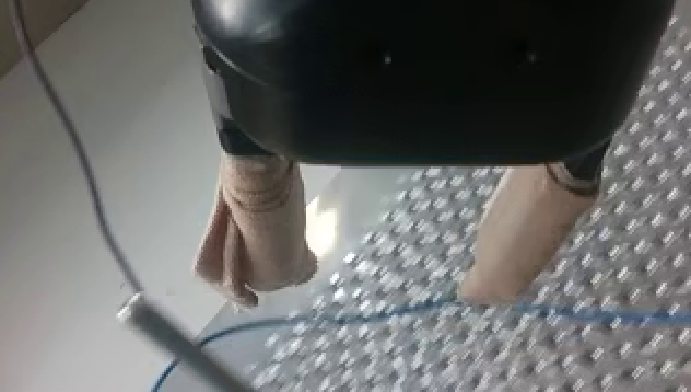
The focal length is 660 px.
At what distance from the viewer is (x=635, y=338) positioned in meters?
0.32

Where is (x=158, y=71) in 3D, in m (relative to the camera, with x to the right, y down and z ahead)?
(-0.544, -0.362, 1.968)

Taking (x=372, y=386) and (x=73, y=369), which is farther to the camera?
(x=73, y=369)

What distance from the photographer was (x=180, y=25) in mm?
2112

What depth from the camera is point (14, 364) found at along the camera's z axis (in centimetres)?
141.0

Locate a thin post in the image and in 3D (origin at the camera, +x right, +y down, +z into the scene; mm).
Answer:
(217, 375), at (-52, 74, 270)

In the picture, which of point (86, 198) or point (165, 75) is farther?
point (165, 75)

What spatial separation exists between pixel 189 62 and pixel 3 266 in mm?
744

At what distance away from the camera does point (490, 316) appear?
35.5 centimetres

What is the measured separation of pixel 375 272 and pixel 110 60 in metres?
1.92

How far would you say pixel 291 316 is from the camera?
40.2 centimetres

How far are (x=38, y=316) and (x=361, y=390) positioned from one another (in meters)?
1.32

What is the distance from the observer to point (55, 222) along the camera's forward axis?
166.5 cm

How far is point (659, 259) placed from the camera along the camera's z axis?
1.125 feet

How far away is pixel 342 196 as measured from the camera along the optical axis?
1.489ft

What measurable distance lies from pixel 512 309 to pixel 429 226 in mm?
80

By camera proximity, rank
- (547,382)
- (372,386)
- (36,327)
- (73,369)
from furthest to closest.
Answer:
(36,327), (73,369), (372,386), (547,382)

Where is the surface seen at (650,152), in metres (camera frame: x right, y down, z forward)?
(0.179, -0.026, 0.390)
